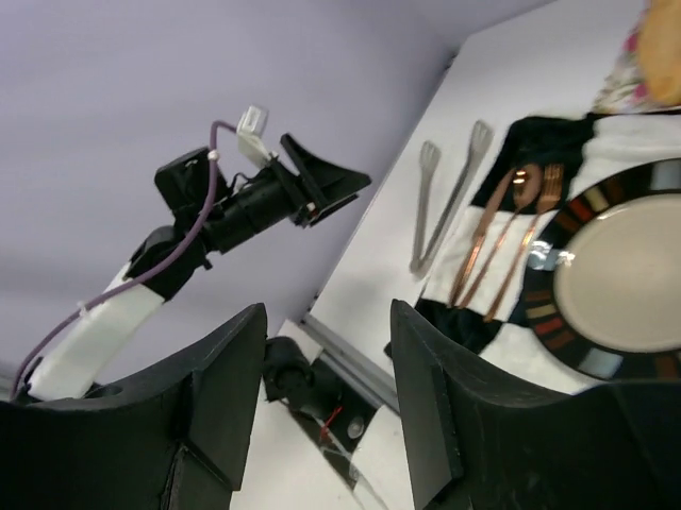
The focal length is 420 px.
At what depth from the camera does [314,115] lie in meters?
0.861

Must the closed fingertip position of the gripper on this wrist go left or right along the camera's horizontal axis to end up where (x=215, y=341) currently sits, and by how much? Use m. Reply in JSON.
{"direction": "left", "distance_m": 0.027}

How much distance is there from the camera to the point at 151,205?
29.51 inches

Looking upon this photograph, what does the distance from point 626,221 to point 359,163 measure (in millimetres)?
589

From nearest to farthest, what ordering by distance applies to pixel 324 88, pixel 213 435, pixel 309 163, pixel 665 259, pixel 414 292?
pixel 213 435
pixel 665 259
pixel 309 163
pixel 414 292
pixel 324 88

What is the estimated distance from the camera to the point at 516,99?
671 millimetres

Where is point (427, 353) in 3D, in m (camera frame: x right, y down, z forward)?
(0.019, 0.022, 0.095)

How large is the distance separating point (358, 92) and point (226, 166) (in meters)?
0.325

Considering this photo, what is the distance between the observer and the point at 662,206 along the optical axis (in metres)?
0.391

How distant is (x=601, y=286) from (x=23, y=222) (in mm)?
814

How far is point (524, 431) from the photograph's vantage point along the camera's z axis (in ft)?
0.149

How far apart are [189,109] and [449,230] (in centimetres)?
50.6

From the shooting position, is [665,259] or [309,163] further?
[309,163]

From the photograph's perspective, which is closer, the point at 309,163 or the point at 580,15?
the point at 309,163

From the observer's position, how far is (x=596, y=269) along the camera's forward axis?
1.362ft

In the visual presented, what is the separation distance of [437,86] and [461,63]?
3.74 inches

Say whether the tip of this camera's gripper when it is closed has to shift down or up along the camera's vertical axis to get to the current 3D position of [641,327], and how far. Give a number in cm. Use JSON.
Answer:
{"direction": "down", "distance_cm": 4.1}

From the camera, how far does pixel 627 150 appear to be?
447mm

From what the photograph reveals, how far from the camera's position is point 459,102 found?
80.6cm

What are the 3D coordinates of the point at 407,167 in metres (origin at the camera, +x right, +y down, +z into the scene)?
(0.129, -0.182, 0.841)

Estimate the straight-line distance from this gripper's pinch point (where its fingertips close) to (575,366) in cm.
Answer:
32.1

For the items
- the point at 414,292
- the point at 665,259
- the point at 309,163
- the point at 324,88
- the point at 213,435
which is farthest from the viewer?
the point at 324,88

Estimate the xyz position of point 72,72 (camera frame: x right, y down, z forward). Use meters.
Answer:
(-0.433, -0.298, 0.666)

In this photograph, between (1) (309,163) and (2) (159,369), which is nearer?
(2) (159,369)

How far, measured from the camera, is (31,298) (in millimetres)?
693

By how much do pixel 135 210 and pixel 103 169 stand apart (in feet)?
0.277

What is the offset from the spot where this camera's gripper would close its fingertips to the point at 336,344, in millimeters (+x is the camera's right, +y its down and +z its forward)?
(-5, 131, 578)
